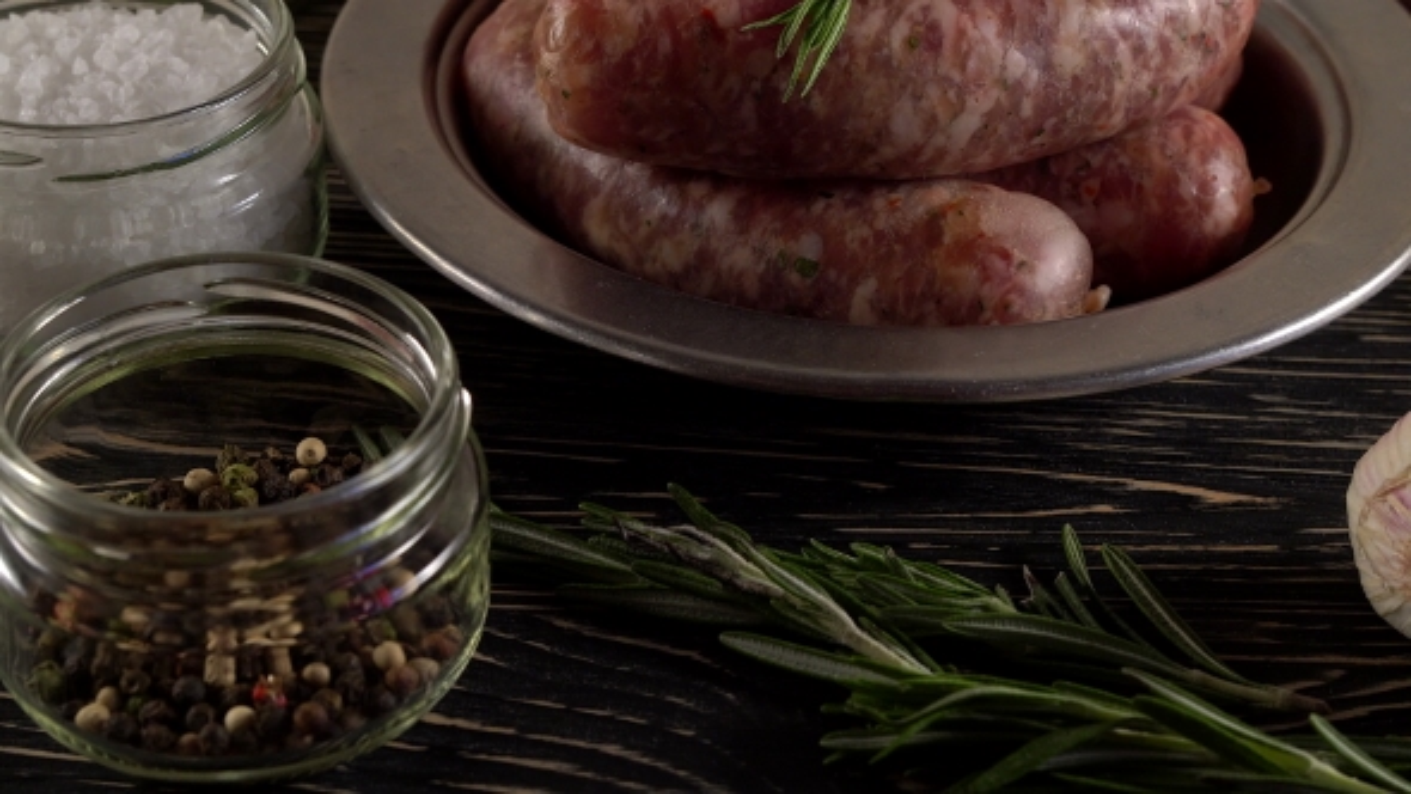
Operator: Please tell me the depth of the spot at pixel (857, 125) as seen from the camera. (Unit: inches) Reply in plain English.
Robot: Looking through the camera, the spot at pixel (857, 125) is about 16.8 inches away.
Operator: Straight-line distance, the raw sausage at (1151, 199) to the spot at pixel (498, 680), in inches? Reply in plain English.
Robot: Between the raw sausage at (1151, 199) and the spot at pixel (498, 680), the distance is 5.8 inches.
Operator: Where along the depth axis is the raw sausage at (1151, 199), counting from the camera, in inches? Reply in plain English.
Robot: The raw sausage at (1151, 199) is at a depth of 17.9 inches.
